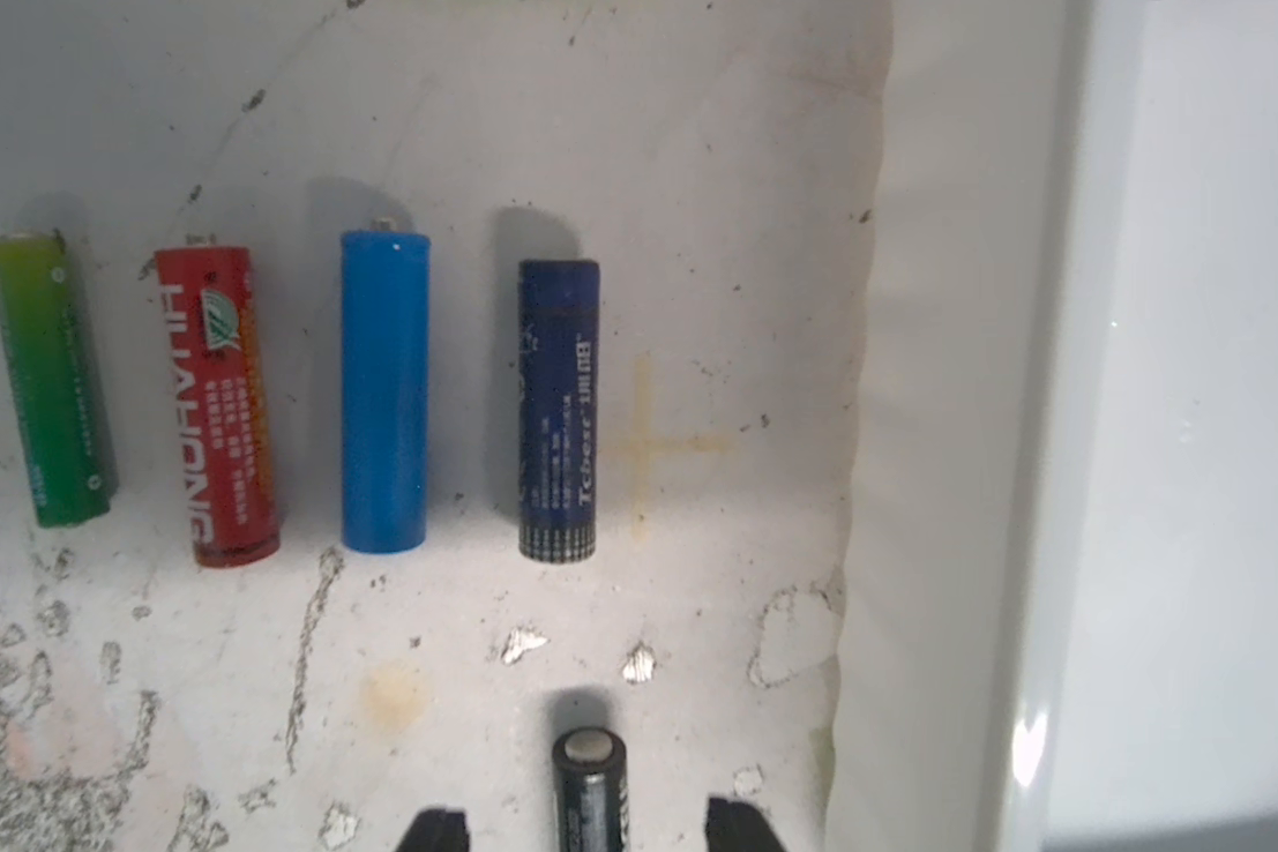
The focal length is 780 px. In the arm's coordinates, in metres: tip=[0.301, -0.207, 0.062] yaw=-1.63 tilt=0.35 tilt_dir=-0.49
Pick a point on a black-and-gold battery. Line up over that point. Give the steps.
Black-and-gold battery: pixel (590, 753)
Going straight down, the gripper lands at: (548, 615)
Gap right in the picture: about 0.006 m
Gap up in the picture: about -0.021 m
Picture right, in the arm's axes = (cos(yaw), sin(yaw)) = (cos(-1.63), sin(-1.63)) = (-0.059, -0.998)
Picture up, in the arm's axes = (-sin(yaw), cos(yaw)) = (0.998, -0.059)
Move = gap right * picture right + gap up * picture up = 0.006 * (-0.059, -0.998) + (-0.021) * (0.998, -0.059) = (-0.021, -0.005) m
Goal = tip + move = (0.301, -0.207) + (-0.021, -0.005) = (0.280, -0.212) m
Distance to move = sqrt((-0.021)^2 + (-0.005)^2) = 0.022 m
Lined up already (within 0.02 m)? 0.022 >= 0.02, so no
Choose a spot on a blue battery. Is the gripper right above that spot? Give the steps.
Blue battery: pixel (559, 286)
Going straight down, the gripper lands at: (548, 615)
Gap right in the picture: about 0.001 m
Gap up in the picture: about 0.057 m
Picture right, in the arm's axes = (cos(yaw), sin(yaw)) = (cos(-1.63), sin(-1.63)) = (-0.059, -0.998)
Picture up, in the arm's axes = (-sin(yaw), cos(yaw)) = (0.998, -0.059)
Move = gap right * picture right + gap up * picture up = 0.001 * (-0.059, -0.998) + 0.057 * (0.998, -0.059) = (0.057, -0.004) m
Goal = tip + move = (0.301, -0.207) + (0.057, -0.004) = (0.358, -0.211) m
Distance to move = sqrt(0.057^2 + (-0.004)^2) = 0.057 m
Lined up (within 0.02 m)? 0.057 >= 0.02, so no
